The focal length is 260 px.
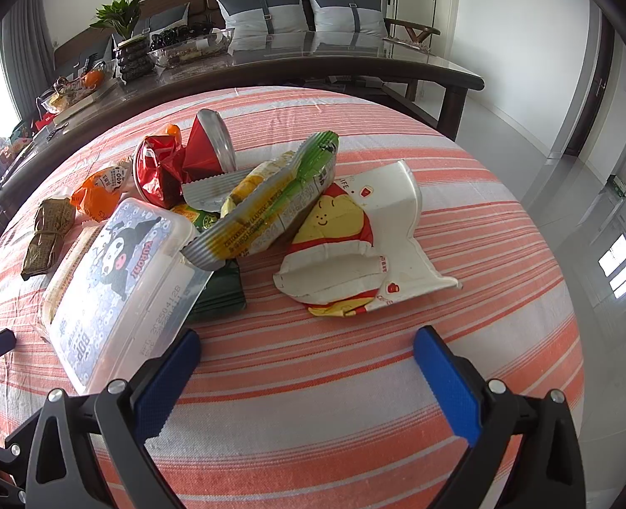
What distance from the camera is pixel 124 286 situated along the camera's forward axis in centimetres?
7.8

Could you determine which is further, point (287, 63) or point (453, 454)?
point (287, 63)

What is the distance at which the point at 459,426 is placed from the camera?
0.198 feet

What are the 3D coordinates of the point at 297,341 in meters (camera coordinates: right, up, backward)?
(-0.007, -0.038, -0.109)

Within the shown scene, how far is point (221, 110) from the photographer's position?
26.7cm

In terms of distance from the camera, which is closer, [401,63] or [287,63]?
[287,63]

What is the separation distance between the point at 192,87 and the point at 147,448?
0.453 meters

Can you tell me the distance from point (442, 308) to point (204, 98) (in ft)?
1.281

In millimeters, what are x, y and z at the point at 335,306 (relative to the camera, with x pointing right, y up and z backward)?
(10, -23, -112)

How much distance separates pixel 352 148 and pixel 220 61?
401 mm

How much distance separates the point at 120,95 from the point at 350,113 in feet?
1.575

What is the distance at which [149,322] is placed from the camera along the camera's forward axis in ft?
0.259

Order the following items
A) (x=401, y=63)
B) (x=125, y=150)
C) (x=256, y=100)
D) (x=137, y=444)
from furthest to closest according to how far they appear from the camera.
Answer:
(x=401, y=63) > (x=256, y=100) > (x=125, y=150) > (x=137, y=444)

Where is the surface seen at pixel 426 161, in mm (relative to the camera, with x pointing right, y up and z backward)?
(100, 82, -200)

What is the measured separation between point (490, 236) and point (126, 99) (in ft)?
1.793

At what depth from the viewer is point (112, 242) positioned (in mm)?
90

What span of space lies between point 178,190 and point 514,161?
1757mm

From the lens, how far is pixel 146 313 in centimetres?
7.8

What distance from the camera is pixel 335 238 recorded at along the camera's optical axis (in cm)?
11.7

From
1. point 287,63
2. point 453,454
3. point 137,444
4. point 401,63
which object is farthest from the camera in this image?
point 401,63

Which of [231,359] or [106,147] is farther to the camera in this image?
[106,147]

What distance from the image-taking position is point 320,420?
3.49 inches

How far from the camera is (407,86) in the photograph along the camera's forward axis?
4.730ft
